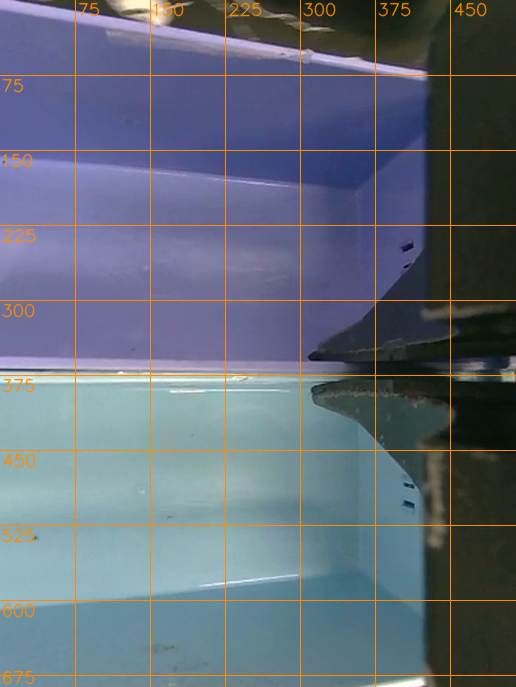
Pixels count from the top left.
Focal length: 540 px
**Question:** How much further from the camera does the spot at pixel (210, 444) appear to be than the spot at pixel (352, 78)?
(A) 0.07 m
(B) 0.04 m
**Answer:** (B)

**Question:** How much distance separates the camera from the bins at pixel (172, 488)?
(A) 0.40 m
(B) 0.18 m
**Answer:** (B)

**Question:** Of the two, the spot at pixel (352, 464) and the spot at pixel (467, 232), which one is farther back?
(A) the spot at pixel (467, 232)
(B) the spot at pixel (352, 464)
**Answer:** (B)

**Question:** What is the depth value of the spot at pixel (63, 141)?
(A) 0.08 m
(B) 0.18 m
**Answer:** (B)

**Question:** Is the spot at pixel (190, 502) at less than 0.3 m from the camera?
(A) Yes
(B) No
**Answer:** (A)

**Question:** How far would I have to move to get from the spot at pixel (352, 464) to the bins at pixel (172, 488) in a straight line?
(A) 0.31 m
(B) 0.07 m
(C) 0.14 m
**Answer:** (B)

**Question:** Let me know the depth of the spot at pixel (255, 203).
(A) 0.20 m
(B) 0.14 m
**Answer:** (A)

